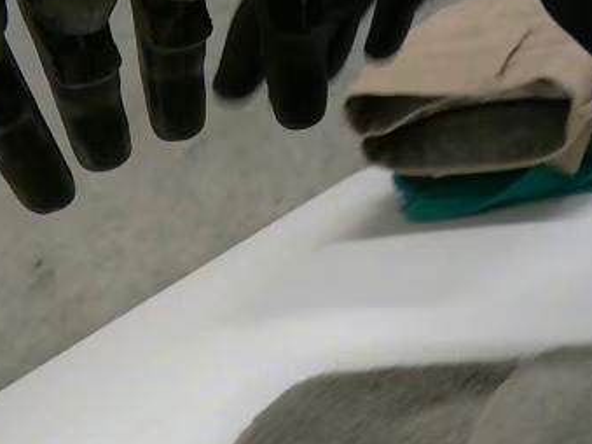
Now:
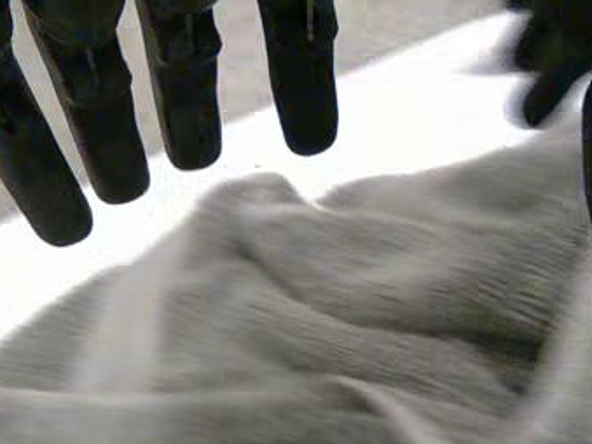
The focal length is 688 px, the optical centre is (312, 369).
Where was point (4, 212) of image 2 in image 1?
out of view
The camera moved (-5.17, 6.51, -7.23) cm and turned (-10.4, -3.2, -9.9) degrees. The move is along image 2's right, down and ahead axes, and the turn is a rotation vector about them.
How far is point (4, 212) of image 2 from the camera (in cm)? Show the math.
In image 1: out of view, so can't triangulate
Depth by eye ~ 60.4 cm
